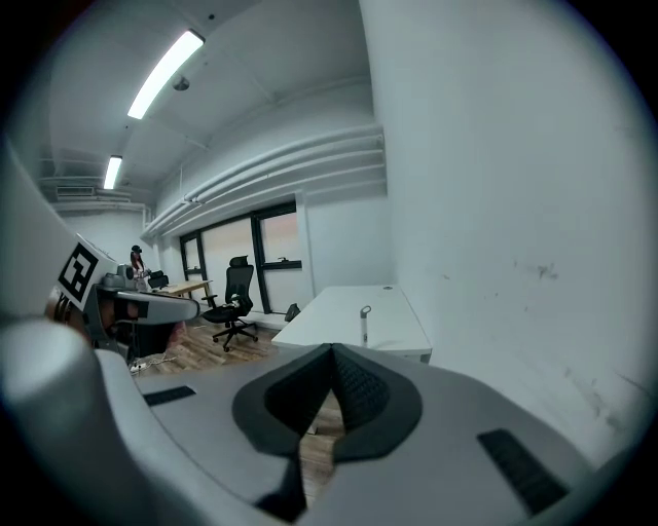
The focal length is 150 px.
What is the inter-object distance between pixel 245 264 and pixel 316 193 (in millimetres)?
1437

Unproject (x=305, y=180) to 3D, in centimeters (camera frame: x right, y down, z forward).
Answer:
(-31.5, -105.0, 175.6)

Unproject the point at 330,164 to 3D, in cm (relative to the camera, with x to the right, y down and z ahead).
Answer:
(-1.1, -115.2, 159.2)

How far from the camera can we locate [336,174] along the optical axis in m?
1.653

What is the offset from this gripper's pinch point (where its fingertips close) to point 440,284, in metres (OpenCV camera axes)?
(0.323, 0.001, 0.289)

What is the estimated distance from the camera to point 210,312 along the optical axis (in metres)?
1.691

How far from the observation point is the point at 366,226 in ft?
5.437

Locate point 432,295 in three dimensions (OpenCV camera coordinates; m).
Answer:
(0.335, 0.099, 0.459)

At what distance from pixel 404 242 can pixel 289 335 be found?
809mm

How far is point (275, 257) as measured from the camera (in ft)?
7.741

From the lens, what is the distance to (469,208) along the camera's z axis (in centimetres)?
22.6

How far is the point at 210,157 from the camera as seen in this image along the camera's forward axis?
1973mm

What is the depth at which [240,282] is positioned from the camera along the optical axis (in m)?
2.076

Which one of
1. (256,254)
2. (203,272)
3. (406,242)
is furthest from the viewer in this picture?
(203,272)

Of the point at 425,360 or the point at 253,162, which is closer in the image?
the point at 425,360

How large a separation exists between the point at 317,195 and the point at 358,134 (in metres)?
0.840

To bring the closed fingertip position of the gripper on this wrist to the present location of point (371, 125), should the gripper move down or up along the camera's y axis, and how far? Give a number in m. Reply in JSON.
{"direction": "up", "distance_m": 1.204}

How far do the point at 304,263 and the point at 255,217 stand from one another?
48.17 inches

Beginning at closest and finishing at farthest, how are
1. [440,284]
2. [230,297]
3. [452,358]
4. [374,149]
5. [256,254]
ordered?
[452,358] → [440,284] → [374,149] → [230,297] → [256,254]

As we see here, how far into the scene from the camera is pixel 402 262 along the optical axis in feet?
3.257

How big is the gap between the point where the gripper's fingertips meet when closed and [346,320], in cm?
65.5

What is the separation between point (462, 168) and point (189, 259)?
15.523ft

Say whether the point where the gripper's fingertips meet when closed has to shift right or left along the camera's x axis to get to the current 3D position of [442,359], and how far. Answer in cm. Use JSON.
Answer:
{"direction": "right", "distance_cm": 31.9}

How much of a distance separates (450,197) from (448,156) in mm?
95

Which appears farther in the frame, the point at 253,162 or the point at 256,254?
the point at 256,254

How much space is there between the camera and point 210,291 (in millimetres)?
2948
